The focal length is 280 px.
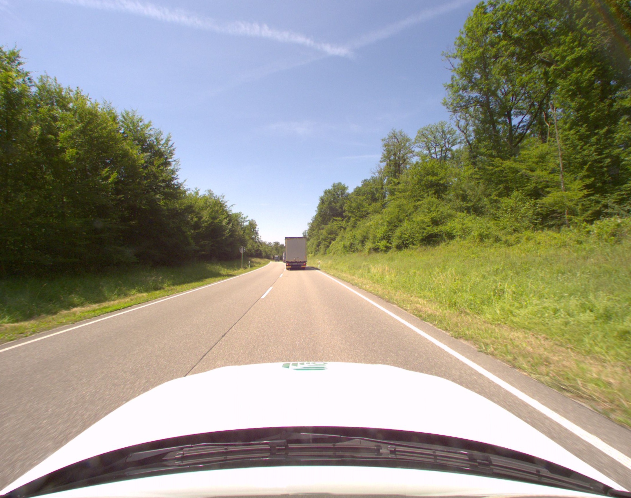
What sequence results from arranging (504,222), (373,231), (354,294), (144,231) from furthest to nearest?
(373,231) → (144,231) → (504,222) → (354,294)

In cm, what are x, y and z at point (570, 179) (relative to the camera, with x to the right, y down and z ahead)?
(1414, -382, 1654)

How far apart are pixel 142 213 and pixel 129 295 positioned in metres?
15.4

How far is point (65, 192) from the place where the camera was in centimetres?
1365

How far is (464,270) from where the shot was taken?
539 inches

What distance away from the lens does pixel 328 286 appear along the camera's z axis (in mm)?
14741

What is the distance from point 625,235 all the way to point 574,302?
548 centimetres

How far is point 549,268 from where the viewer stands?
979 centimetres

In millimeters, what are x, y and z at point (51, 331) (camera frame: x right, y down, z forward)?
(-5868, 1801, 5890)

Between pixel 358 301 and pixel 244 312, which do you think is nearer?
pixel 244 312

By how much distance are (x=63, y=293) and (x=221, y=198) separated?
38.9 meters

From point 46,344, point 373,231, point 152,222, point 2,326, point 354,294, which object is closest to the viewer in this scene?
point 46,344

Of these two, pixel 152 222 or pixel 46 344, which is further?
pixel 152 222

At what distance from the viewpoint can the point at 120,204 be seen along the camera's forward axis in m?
21.2

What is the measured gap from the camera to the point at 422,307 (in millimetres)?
8555

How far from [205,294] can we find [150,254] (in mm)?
14936

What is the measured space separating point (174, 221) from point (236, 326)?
765 inches

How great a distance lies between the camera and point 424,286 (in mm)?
11739

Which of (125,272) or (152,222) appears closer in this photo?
(125,272)

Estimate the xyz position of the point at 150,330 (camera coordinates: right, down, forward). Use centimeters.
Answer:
(-360, 176, 589)

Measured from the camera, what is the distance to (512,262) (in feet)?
38.3

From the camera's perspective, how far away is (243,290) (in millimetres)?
12861

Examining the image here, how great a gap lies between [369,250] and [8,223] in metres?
32.3
